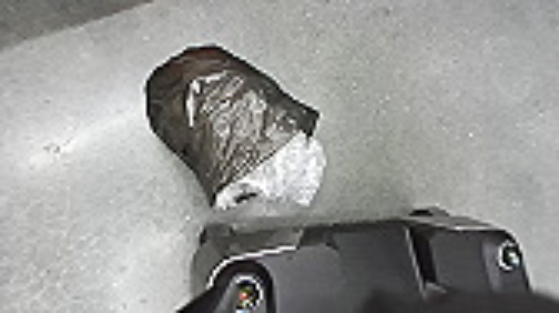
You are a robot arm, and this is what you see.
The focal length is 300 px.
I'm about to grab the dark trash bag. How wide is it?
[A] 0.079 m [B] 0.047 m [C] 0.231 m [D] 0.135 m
[C]
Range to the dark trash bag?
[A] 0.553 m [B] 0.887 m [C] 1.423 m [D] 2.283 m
[A]
